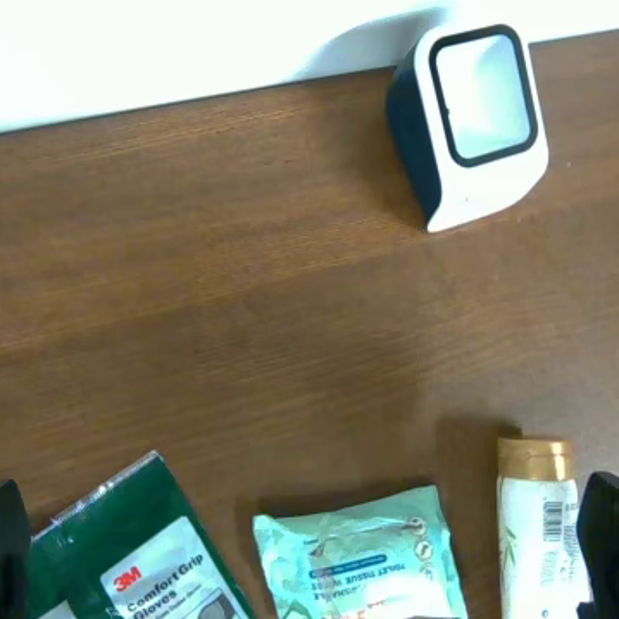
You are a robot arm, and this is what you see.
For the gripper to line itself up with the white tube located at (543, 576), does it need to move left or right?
Right
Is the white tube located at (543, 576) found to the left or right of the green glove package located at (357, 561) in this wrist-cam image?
Right
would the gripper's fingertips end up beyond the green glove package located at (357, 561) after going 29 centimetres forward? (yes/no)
Yes
